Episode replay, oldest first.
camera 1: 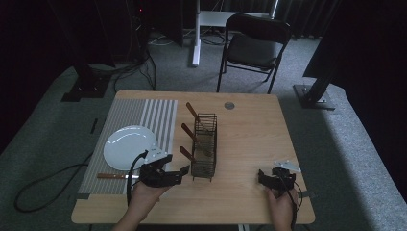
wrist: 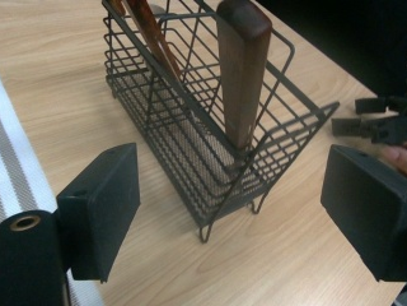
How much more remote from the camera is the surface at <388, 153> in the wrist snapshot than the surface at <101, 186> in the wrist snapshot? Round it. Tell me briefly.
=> 27 centimetres farther.
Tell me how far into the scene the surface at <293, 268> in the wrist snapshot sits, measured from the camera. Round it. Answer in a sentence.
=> The camera is 25 centimetres from the surface at <293, 268> in the wrist snapshot.
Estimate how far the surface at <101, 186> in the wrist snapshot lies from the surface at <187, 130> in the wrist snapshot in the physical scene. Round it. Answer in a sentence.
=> They're about 25 centimetres apart.
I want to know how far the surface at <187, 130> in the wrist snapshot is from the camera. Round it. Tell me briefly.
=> 32 centimetres, roughly.
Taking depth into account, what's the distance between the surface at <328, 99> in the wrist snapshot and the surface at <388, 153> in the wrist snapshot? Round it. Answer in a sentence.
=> That's roughly 12 centimetres.
